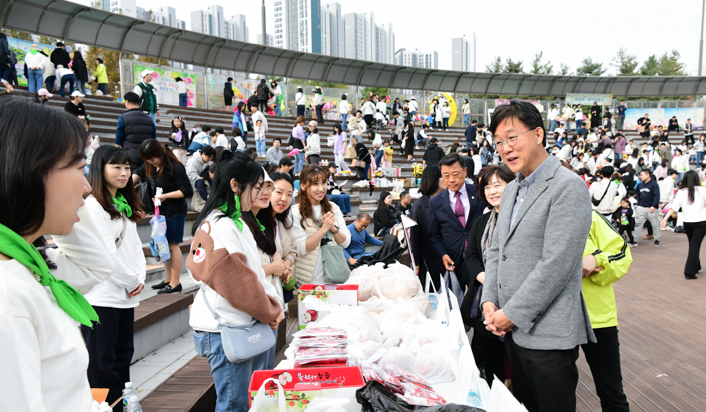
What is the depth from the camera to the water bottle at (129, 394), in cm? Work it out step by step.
Opposite edges: (126, 382), (126, 407)
True span across the line of sight ≈ 14.1 cm
Span in the image = 407 - 382 = 25 px
Focal length ≈ 420 px
Depth = focal length × true span / span in the image = 420 × 14.1 / 25 = 236.9 cm
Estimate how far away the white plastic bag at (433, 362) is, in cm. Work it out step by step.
Opposite edges: (413, 363), (457, 363)
True span across the line of sight ≈ 24.8 cm
Span in the image = 457 - 413 = 44 px
Depth = focal length × true span / span in the image = 420 × 24.8 / 44 = 236.7 cm
